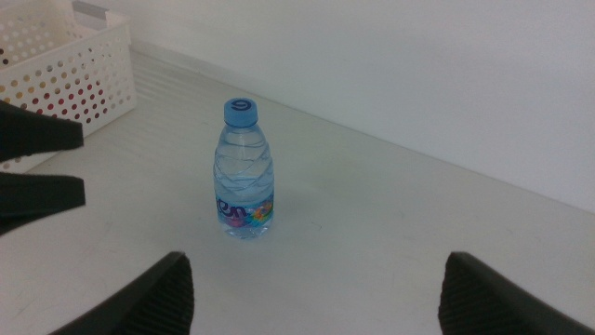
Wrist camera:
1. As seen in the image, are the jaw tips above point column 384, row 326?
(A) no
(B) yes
(B) yes
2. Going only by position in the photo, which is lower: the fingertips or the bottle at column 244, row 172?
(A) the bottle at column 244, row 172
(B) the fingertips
(B) the fingertips
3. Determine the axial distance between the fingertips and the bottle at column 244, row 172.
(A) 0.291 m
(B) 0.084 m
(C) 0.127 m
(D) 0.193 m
(A) 0.291 m
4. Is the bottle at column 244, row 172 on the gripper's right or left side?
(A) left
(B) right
(A) left
